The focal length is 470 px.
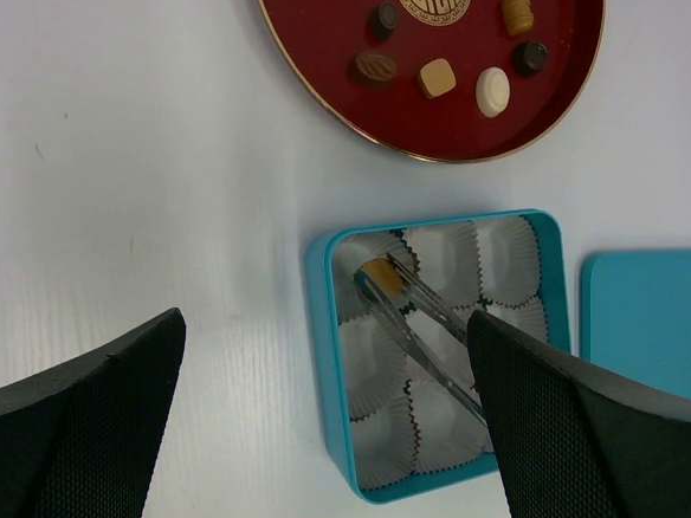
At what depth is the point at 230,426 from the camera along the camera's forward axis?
0.327 meters

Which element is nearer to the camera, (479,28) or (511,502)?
(511,502)

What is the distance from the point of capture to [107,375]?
0.315 ft

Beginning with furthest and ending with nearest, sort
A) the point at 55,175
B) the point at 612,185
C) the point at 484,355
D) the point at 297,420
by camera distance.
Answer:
the point at 612,185 > the point at 297,420 > the point at 55,175 > the point at 484,355

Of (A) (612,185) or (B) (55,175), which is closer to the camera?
(B) (55,175)

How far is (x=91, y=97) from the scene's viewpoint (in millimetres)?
299

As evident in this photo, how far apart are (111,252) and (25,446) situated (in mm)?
257

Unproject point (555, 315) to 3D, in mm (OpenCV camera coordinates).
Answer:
(164, 44, 365)

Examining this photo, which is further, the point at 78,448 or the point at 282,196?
the point at 282,196

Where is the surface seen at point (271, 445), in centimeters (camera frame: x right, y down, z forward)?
(-5.4, 13.6, 33.6)

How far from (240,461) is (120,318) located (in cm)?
13.2

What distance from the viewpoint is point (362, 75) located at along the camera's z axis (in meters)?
0.340

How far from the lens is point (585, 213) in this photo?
421mm

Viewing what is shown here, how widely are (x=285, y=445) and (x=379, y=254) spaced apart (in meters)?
0.158

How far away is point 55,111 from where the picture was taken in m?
0.292

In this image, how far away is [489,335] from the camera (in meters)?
0.132

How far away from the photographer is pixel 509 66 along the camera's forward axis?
0.392 metres

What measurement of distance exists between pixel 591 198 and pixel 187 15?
1.198ft

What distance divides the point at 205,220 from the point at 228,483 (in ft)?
0.616

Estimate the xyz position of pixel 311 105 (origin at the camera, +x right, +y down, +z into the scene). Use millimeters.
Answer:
(-25, -113, 344)

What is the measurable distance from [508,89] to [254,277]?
0.828 feet

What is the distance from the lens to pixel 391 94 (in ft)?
1.176

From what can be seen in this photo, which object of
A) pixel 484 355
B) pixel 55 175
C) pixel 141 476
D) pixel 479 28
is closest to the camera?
pixel 141 476
